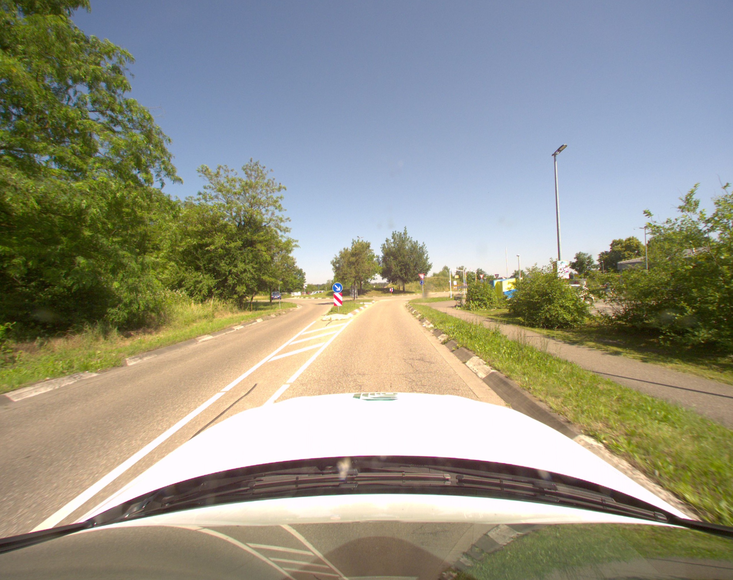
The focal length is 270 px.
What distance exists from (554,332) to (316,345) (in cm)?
846

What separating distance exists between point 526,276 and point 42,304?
19848 mm

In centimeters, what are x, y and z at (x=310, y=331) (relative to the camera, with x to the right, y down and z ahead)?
(-230, 160, 1029)

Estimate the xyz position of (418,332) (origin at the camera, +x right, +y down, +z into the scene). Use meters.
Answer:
(1.64, 1.52, 9.66)

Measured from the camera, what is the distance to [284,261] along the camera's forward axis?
3119 cm

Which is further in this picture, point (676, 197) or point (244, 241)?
point (244, 241)

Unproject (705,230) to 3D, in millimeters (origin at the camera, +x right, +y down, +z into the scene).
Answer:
(7809, -1338, 6417)

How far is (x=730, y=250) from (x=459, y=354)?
6816 mm

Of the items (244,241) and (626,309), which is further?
(244,241)

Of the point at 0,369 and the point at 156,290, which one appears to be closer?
the point at 0,369

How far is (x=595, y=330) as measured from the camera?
10341mm

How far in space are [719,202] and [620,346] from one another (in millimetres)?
4223

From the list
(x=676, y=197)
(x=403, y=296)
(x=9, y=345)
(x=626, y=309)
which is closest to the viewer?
(x=676, y=197)

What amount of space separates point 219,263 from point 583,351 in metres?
21.9

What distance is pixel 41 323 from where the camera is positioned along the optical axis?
918 centimetres

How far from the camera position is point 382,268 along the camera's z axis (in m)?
46.5

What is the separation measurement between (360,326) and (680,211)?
9974 millimetres

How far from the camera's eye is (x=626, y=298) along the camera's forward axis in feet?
31.5

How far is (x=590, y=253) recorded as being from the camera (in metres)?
68.8

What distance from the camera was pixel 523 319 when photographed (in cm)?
1190

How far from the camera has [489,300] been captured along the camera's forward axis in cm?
2178

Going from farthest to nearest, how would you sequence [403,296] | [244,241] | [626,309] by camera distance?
[403,296] > [244,241] > [626,309]

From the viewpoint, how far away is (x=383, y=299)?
3691 cm
